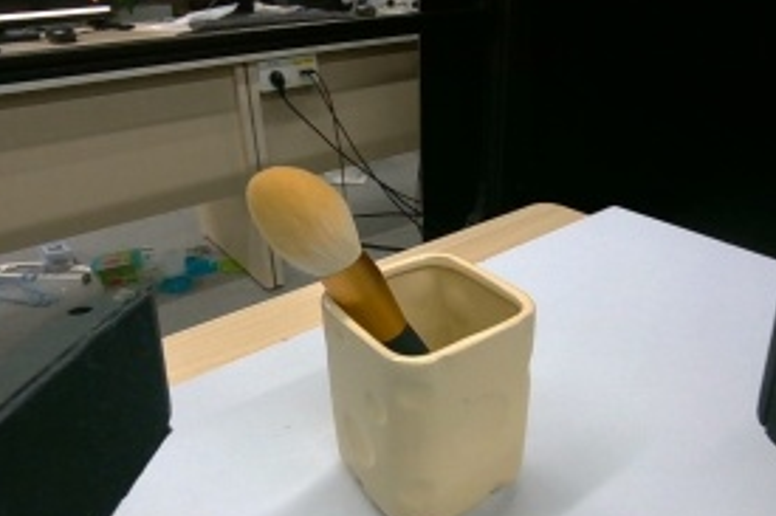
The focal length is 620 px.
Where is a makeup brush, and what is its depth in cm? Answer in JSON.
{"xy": [300, 212], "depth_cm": 25.8}
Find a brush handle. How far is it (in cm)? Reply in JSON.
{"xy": [359, 289], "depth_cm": 28.1}
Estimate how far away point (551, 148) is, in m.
1.328
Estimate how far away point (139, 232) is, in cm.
218.3
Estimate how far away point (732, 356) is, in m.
0.427
